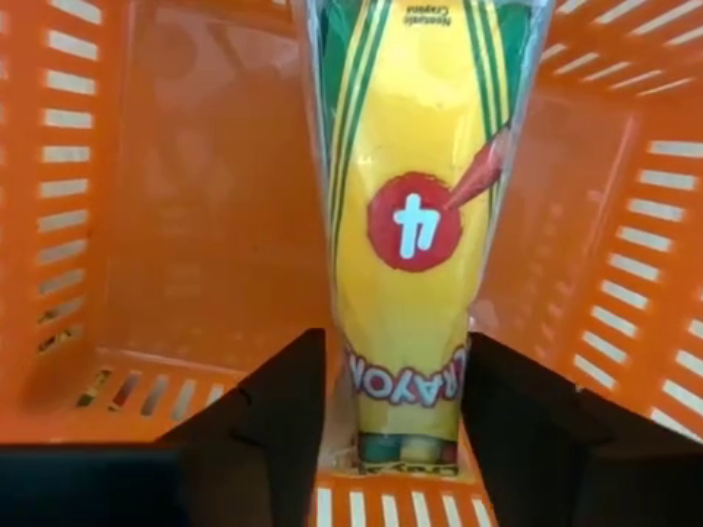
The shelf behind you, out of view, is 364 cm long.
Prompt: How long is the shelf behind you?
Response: 364 cm.

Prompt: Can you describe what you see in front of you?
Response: I see a yellow and green pack of crayons in clear plastic wrapping, held between my two dark gripper fingers. Behind it is an orange plastic basket with rows of slots in its sides.

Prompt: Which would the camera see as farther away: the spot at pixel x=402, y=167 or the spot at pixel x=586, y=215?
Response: spot at pixel x=586, y=215

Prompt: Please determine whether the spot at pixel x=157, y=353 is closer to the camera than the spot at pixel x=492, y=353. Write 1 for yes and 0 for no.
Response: 0

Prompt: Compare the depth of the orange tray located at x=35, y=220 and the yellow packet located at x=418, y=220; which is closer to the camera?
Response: yellow packet

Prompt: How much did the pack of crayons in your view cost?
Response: I can't tell its price from the photo.

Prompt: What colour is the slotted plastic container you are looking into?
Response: The slotted container is orange.

